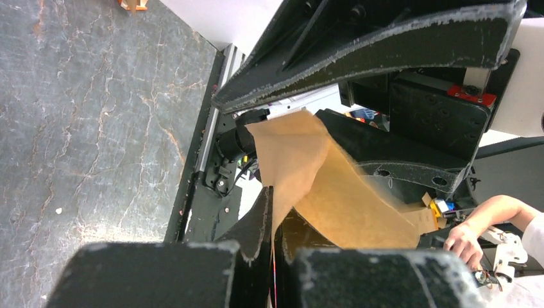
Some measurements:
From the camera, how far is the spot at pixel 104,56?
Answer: 454 mm
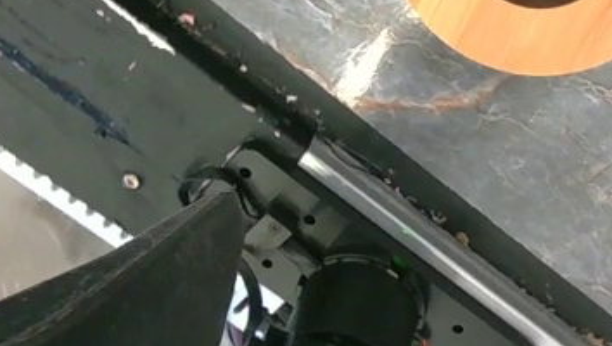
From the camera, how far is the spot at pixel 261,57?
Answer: 366 mm
